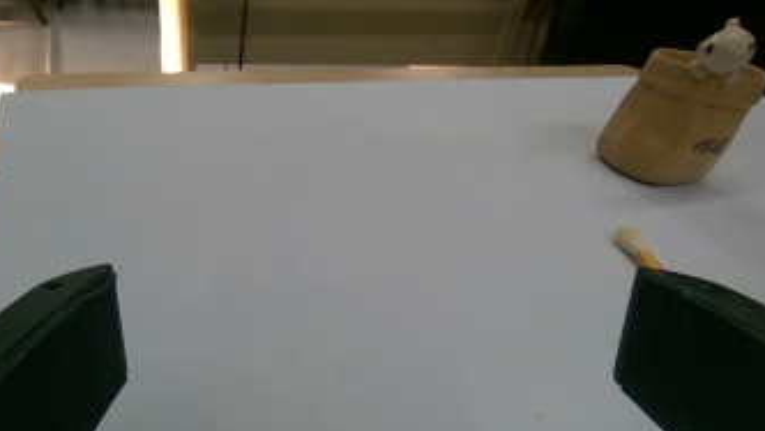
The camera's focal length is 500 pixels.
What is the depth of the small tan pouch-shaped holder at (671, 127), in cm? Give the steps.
Actual size ~ 7.3 cm
Edge pixels: (636, 86), (728, 144)
Size in pixels = sqrt((728 - 636)**2 + (144 - 86)**2) = 109 px
Depth = focal length * actual size / size in pixels = 500 * 7.3 / 109 = 33.5 cm
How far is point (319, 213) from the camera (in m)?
0.275
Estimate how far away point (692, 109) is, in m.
0.323
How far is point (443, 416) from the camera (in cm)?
18.1
